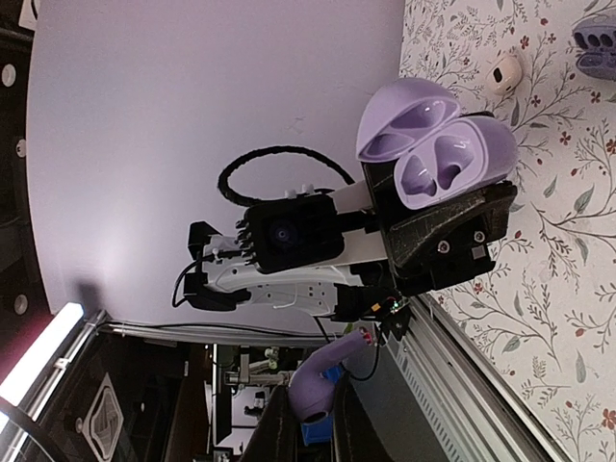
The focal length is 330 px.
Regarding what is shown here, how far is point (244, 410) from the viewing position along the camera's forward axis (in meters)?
3.38

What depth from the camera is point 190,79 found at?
66.4cm

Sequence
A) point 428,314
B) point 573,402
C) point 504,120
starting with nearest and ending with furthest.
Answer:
point 573,402, point 504,120, point 428,314

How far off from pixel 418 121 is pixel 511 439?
1.225 ft

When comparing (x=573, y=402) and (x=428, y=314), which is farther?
(x=428, y=314)

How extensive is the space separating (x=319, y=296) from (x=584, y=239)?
38.7 centimetres

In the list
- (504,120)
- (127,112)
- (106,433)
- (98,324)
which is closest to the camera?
(504,120)

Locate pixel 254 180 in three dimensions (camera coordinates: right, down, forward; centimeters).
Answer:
(-12.9, -11.4, 76.0)

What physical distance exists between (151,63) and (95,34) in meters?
0.18

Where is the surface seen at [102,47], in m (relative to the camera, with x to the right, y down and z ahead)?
(-0.498, -0.436, 0.597)

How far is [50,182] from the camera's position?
0.67 m

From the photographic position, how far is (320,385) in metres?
0.08

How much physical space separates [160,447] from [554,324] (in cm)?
564.9

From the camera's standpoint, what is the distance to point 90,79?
0.62 meters

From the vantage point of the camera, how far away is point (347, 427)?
6.7cm

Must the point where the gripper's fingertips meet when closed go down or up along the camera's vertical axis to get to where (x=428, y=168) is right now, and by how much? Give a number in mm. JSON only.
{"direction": "up", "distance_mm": 72}

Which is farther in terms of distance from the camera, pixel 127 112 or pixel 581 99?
pixel 127 112

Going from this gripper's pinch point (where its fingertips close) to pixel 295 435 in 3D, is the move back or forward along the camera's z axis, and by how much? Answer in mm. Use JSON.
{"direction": "back", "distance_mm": 27}

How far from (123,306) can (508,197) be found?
95.2cm

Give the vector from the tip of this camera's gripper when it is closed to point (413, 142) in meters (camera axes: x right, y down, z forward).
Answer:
(0.035, -0.082, 0.015)

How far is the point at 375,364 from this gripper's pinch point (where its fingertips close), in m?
0.64

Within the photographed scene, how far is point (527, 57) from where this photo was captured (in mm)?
284

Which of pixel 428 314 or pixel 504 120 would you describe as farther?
pixel 428 314

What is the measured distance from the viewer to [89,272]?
764 mm

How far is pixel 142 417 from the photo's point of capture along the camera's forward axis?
4255 mm

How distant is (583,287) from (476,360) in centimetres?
18.9

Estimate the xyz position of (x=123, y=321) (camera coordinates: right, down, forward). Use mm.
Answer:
(-539, 270, 822)
